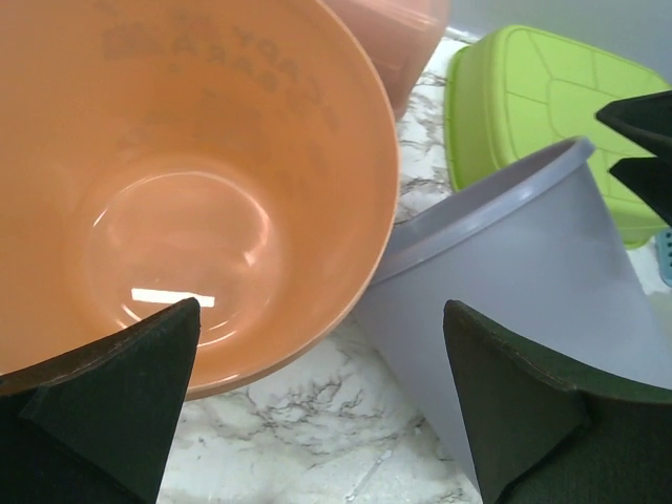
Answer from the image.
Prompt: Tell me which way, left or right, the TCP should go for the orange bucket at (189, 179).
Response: left

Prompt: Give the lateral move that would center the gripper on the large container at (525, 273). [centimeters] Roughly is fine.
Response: right by 12 centimeters

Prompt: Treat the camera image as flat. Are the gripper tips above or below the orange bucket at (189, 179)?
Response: below

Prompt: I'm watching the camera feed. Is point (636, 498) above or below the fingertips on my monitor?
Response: below

